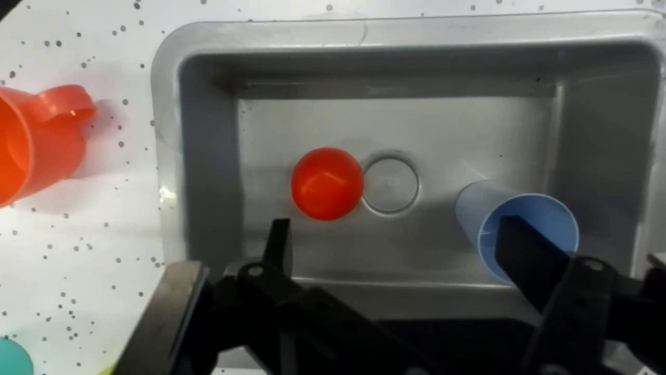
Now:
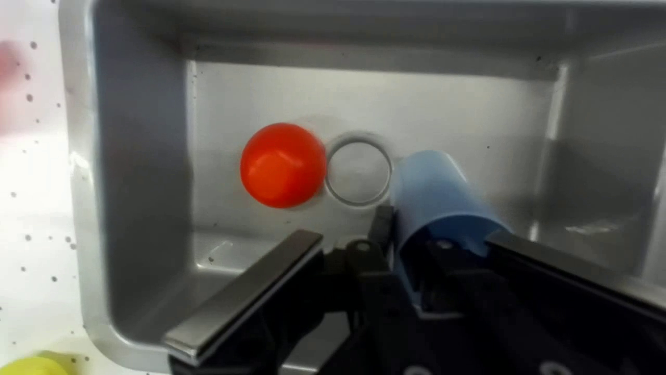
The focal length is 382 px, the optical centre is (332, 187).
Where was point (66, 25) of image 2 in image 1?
[155, 84]
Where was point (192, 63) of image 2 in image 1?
[241, 101]
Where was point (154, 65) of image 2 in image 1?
[214, 107]
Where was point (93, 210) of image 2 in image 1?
[179, 233]
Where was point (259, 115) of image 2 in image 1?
[301, 142]
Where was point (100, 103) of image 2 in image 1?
[181, 145]
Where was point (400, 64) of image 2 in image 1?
[420, 92]
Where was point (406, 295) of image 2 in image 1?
on the gripper
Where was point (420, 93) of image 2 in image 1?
[438, 114]
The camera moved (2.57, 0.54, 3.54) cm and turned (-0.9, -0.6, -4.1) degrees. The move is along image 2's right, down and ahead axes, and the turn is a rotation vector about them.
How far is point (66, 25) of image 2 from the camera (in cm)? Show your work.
Match in image 1: (155, 84)
Lens distortion: small
With the camera's turn undone = (155, 84) rotated by (0.9, 0.6, 4.1) degrees = (167, 66)
Disparity in x = 167 − 66 = 101 px
Pixels from centre = 167 − 332 = -165 px
Depth = (focal length × move right − pixels from centre × move ahead) ÷ disparity = (382 × 2.57 − (-165) × 3.54) ÷ 101 = (981.74 − (-584.1)) ÷ 101 = 1565.84 ÷ 101 = 15.5 cm
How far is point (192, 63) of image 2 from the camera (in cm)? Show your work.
Match in image 1: (241, 101)
Lens distortion: small
With the camera's turn undone = (241, 101) rotated by (0.9, 0.6, 4.1) degrees = (251, 89)
Disparity in x = 251 − 192 = 59 px
Pixels from centre = 251 − 332 = -81 px
Depth = (focal length × move right − pixels from centre × move ahead) ÷ disparity = (382 × 2.57 − (-81) × 3.54) ÷ 59 = (981.74 − (-286.74)) ÷ 59 = 1268.48 ÷ 59 = 21.5 cm
